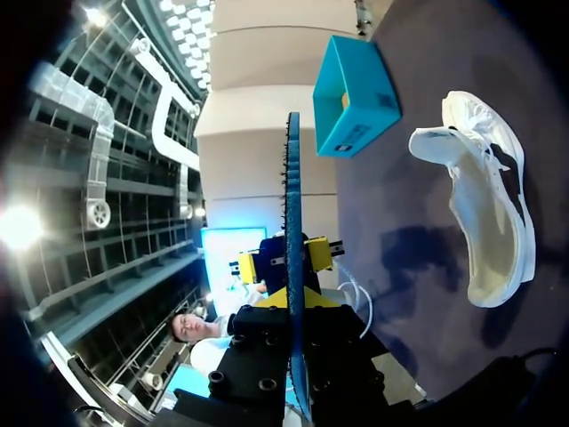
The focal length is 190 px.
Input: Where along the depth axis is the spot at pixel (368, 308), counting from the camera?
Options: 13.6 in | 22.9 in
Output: 22.9 in
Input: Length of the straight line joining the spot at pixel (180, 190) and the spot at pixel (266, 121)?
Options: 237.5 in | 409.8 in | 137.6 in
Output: 237.5 in
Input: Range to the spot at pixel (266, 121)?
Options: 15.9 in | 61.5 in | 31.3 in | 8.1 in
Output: 61.5 in
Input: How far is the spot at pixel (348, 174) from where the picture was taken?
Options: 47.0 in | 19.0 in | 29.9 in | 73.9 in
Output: 29.9 in
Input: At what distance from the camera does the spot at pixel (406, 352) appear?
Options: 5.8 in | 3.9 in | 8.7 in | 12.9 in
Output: 12.9 in
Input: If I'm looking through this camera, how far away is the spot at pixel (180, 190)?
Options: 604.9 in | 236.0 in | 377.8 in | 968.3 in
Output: 236.0 in
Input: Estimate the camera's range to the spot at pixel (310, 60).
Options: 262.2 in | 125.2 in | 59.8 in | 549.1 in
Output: 59.8 in
